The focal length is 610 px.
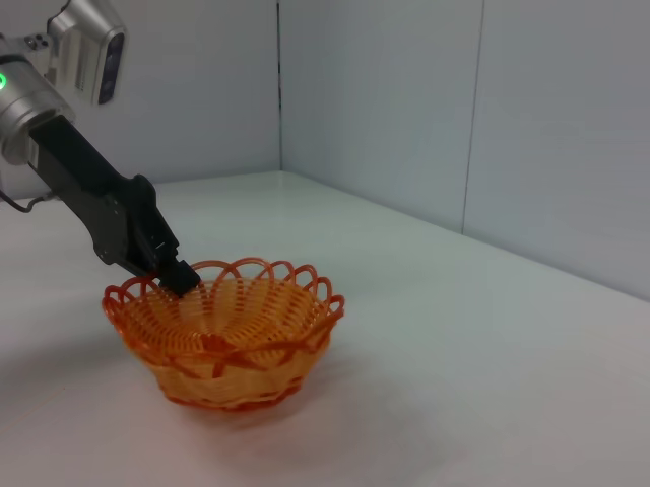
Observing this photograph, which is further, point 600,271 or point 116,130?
point 116,130

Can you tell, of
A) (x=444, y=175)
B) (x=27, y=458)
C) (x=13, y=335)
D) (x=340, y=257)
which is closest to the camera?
(x=27, y=458)

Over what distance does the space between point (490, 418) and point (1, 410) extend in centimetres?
28.3

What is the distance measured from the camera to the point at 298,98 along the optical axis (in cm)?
96.2

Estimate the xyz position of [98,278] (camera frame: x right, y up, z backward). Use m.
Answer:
(-0.210, -0.030, -0.556)

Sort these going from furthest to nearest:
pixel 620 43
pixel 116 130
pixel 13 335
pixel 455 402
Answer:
pixel 116 130, pixel 620 43, pixel 13 335, pixel 455 402

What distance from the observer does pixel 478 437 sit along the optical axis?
0.340m

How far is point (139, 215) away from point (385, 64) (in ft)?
1.558

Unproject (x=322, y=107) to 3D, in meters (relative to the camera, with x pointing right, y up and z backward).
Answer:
(-0.014, 0.203, -0.907)

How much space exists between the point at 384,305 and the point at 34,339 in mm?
263

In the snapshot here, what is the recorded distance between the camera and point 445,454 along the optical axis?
32.7 cm

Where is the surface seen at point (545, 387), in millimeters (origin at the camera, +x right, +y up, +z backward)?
(135, -90, -391)

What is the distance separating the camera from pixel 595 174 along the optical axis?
21.58 inches

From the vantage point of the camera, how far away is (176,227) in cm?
70.5

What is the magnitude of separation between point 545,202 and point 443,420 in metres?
0.316

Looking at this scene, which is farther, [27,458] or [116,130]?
[116,130]

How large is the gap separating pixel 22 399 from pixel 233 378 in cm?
15.2

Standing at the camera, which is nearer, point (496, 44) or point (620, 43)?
point (620, 43)

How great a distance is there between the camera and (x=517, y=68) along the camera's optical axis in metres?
0.603

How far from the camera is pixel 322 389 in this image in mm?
384

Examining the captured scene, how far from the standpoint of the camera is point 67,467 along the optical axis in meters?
0.314

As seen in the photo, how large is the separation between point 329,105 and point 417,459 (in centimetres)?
65.1

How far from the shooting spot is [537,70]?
1.914ft
